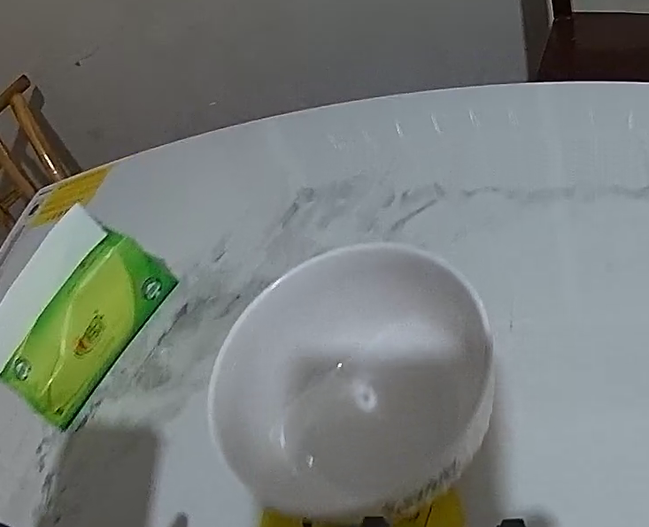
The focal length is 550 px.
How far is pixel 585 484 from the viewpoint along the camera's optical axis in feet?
0.601

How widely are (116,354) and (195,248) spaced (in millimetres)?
96

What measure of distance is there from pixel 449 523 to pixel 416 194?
0.200m

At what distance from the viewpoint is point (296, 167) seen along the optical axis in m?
0.409

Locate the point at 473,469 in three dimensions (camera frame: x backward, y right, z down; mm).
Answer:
(-209, 61, 85)

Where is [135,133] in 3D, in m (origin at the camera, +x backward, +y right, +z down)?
(-1.305, -0.483, -0.345)

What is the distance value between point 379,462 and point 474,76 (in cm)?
90.5

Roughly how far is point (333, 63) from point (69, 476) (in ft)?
2.977

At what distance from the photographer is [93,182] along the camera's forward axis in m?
0.595

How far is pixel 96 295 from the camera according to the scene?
13.33 inches

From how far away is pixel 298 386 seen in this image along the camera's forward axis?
24.7 centimetres

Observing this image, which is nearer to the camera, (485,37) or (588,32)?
(588,32)

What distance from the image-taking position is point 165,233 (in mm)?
435

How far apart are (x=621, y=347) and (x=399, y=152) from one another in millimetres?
208

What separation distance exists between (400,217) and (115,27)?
104.5 cm

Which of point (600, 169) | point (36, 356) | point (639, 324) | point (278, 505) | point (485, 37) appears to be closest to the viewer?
point (278, 505)

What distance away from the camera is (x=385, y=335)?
24.6cm

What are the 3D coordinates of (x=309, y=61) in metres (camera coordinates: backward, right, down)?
(-1.042, -0.045, -0.407)

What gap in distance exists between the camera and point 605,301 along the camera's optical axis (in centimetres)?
23.2

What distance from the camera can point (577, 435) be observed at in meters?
0.198

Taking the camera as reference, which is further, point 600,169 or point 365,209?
point 365,209

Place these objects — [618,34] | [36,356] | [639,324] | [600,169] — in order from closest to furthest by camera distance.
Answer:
[639,324]
[600,169]
[36,356]
[618,34]
